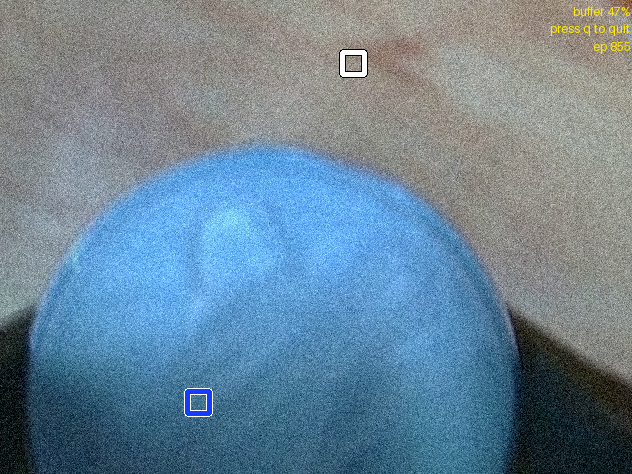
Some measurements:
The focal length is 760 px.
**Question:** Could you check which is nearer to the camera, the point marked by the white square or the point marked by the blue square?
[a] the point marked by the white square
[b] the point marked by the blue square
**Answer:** [b] the point marked by the blue square

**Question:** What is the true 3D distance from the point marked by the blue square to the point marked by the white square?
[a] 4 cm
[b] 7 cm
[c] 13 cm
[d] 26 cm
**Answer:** [c] 13 cm

